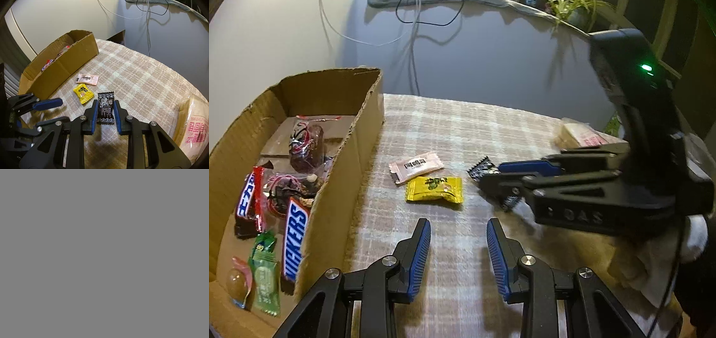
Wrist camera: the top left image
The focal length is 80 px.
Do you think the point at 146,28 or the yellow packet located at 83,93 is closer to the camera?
I'd say the yellow packet located at 83,93.
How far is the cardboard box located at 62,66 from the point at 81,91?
Best guess: 69mm.
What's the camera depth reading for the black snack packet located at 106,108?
Close to 120mm.
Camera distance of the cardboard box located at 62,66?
That's 152mm.
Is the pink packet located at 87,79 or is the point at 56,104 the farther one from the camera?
The more distant is the pink packet located at 87,79.
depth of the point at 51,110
Around 144mm.
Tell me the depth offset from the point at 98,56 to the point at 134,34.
That's about 324mm.
